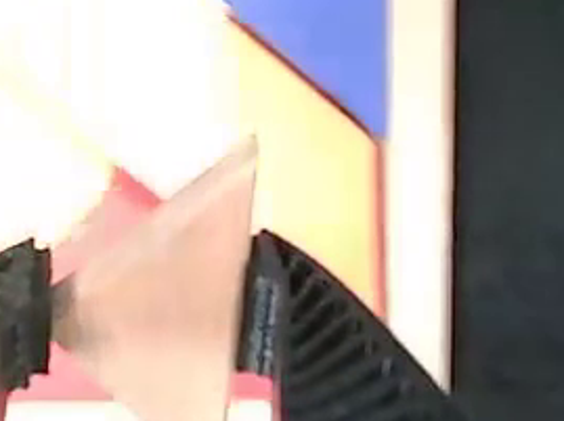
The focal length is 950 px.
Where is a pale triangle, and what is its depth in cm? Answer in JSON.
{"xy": [175, 313], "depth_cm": 12.9}
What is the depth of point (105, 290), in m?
0.125
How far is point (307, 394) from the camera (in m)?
0.100
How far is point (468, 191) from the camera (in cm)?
17.9
